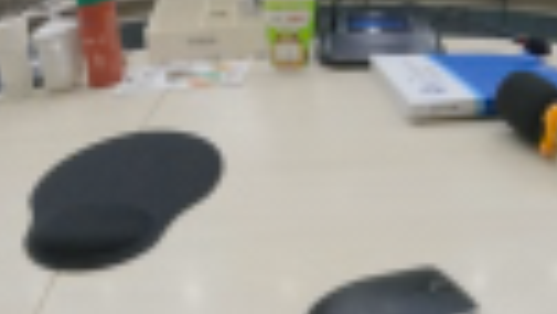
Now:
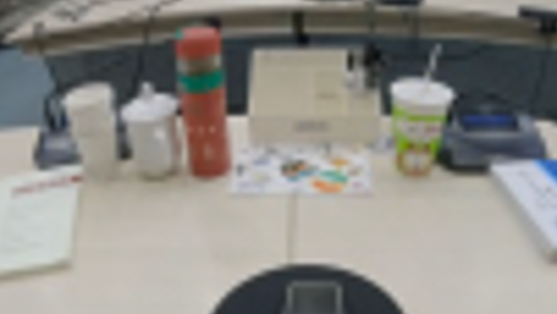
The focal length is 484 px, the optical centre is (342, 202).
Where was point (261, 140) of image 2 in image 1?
[159, 59]
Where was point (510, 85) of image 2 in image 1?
hidden
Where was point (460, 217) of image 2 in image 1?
[324, 96]
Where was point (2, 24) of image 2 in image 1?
out of view
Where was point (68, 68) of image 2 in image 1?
hidden
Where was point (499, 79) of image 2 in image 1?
hidden
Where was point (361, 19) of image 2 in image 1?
out of view
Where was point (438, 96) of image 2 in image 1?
out of view
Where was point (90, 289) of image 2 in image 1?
out of view
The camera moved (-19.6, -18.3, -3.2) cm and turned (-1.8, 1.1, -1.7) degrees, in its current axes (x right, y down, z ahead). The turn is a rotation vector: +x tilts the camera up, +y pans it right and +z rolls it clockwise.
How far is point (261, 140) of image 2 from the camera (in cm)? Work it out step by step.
Match in image 1: (159, 59)
Lens distortion: too large to triangulate
Depth ≈ 80.3 cm
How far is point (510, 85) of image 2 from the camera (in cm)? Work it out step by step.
Match in image 1: hidden, so can't triangulate
Depth ≈ 222.5 cm
